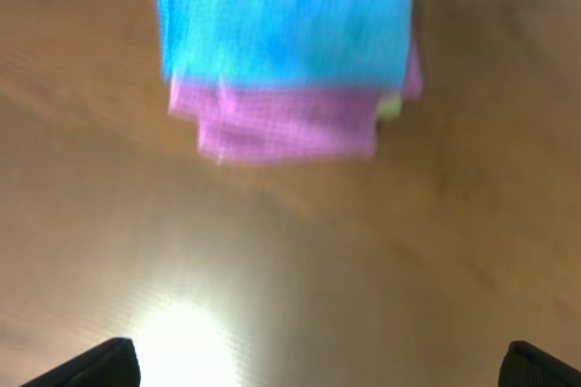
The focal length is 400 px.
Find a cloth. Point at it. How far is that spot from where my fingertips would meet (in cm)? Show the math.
Where the fingertips would meet: pixel (311, 359), depth ≈ 9.5 cm
Cloth: pixel (243, 43), depth ≈ 26.1 cm
Ahead = object depth − fingertip depth = 26.1 − 9.5 = 16.6 cm
Right of the fingertips ≈ -4.7 cm
Down from the fingertips ≈ -15.1 cm
Straight-line distance = √(ahead² + right² + down²) = √(16.6² + (-4.7)² + (-15.1)²) = 22.9 cm
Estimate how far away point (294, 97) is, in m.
0.280
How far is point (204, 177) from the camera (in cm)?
35.1
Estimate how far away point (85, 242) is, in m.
0.345
